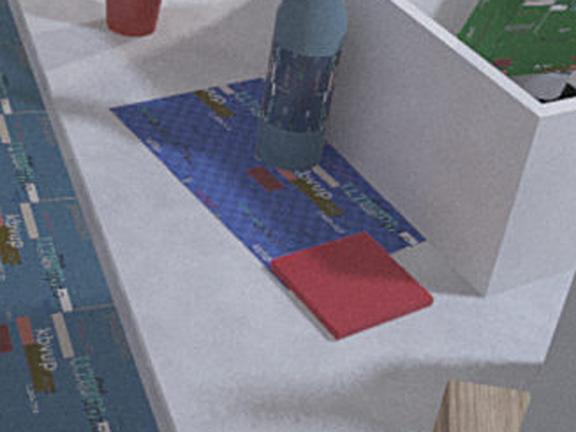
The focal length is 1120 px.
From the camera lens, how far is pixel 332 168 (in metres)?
1.00

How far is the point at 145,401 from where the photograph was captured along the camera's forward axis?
6.408 ft

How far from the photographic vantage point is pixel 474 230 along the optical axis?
878mm

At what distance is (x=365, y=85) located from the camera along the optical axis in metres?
0.97

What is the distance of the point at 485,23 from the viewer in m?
0.89

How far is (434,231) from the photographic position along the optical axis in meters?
0.93

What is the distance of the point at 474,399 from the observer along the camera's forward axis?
0.68 meters

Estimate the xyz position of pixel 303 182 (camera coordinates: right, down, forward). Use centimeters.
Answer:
(1.4, -2.9, 97.9)

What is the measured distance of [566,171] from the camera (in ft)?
2.77

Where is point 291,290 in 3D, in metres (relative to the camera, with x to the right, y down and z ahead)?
(0.003, 0.056, 0.857)

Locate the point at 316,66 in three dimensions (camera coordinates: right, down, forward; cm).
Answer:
(2.3, -12.5, 93.0)

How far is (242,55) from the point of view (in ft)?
3.78
